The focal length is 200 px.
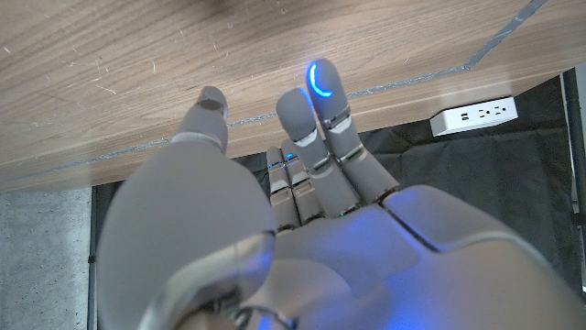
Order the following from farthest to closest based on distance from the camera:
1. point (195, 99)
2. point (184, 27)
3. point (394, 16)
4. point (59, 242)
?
point (59, 242) > point (195, 99) > point (394, 16) > point (184, 27)

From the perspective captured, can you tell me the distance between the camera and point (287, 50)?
204mm

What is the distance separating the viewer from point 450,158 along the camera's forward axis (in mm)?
551

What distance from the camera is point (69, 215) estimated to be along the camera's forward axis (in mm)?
804

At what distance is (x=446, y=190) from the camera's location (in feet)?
1.80

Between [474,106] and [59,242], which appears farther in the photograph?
[59,242]

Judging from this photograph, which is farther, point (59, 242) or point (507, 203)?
point (59, 242)

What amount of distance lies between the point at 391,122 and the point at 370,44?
350mm

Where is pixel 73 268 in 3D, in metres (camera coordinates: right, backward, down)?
(-0.848, -0.799, 0.353)

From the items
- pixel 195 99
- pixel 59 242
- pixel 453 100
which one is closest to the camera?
pixel 195 99

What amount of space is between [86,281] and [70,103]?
3.062 feet

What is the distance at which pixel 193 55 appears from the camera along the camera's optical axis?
0.627ft

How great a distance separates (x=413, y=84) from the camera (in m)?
0.32

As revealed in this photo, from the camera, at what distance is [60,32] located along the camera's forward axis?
14.9 cm

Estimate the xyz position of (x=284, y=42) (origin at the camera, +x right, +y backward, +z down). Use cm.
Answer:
(-0.4, -19.2, -11.1)

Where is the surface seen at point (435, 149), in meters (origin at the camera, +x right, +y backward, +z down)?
(0.404, -0.559, -0.053)

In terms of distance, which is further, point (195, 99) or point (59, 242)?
point (59, 242)

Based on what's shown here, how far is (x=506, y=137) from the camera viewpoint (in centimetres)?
52.6

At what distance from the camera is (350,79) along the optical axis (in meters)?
0.28

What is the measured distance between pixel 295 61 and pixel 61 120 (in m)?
0.32

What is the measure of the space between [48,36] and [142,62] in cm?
5.7

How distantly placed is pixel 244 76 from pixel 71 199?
3.372 ft
